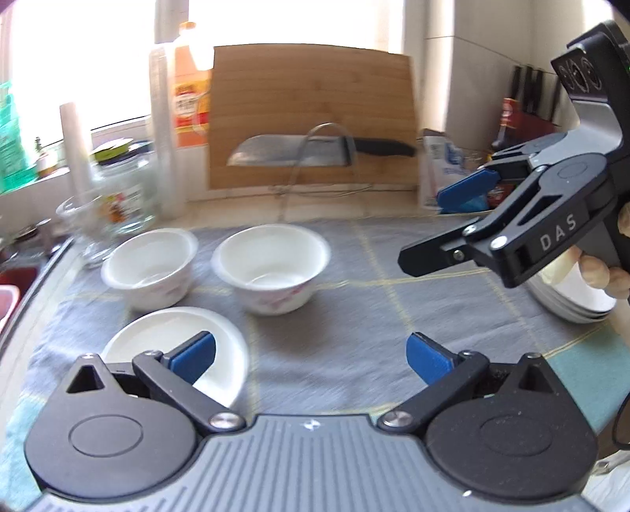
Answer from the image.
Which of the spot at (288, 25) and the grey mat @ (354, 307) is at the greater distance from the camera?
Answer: The spot at (288, 25) is more distant.
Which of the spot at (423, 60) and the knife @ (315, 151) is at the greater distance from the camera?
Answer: The spot at (423, 60) is more distant.
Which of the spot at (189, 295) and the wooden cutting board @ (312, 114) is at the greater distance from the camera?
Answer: The wooden cutting board @ (312, 114) is more distant.
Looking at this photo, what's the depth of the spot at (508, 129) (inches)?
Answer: Roughly 16.9 inches from the viewpoint.
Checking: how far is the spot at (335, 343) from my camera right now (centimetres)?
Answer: It's 27.3 centimetres away.
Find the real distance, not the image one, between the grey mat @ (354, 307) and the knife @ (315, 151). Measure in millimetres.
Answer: My estimate is 253 millimetres.
